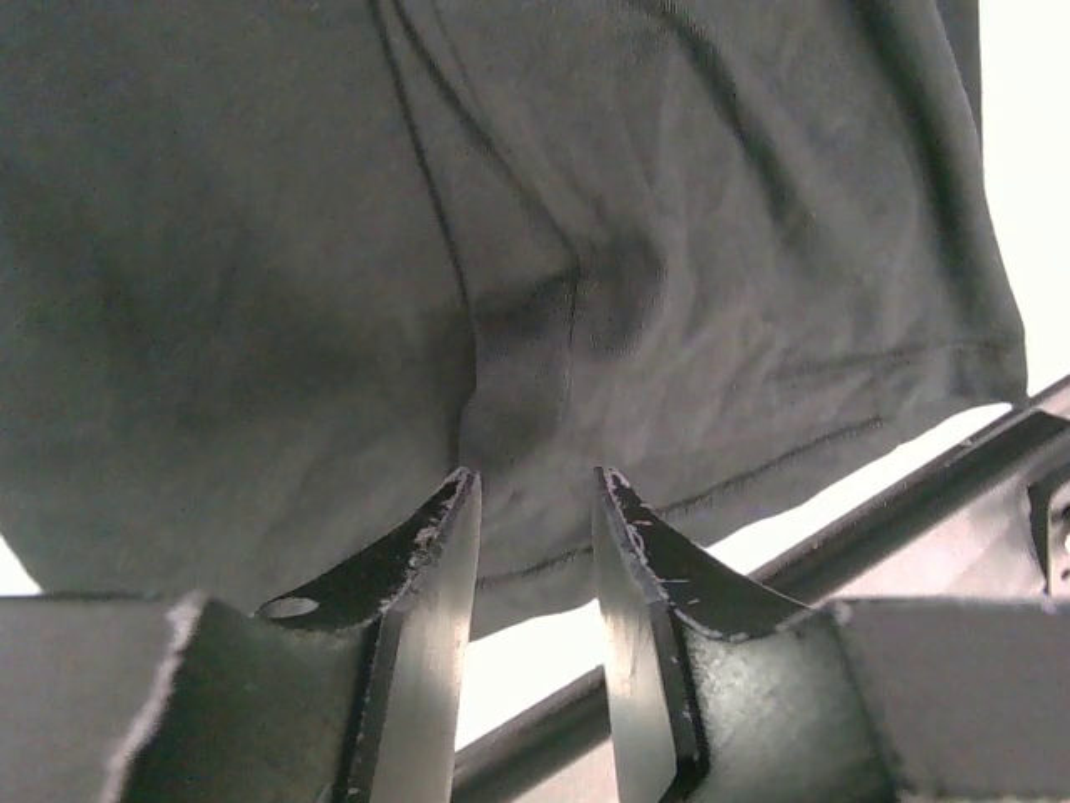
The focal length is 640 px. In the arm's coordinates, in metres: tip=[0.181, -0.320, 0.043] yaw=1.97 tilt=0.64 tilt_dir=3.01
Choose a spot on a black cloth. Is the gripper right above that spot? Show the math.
Black cloth: pixel (336, 251)
Spot straight below the gripper: (502, 449)
Error right in the picture ≈ -0.035 m
Error up in the picture ≈ 0.052 m
Picture right, in the arm's axes = (cos(yaw), sin(yaw)) = (cos(1.97), sin(1.97)) = (-0.389, 0.921)
Picture up, in the arm's axes = (-sin(yaw), cos(yaw)) = (-0.921, -0.389)
Move = error right * picture right + error up * picture up = -0.035 * (-0.389, 0.921) + 0.052 * (-0.921, -0.389) = (-0.034, -0.052) m
Goal = tip + move = (0.181, -0.320) + (-0.034, -0.052) = (0.147, -0.372) m
Length of the move = sqrt((-0.034)^2 + (-0.052)^2) = 0.062 m
Lined up (within 0.02 m)? 0.062 >= 0.02, so no
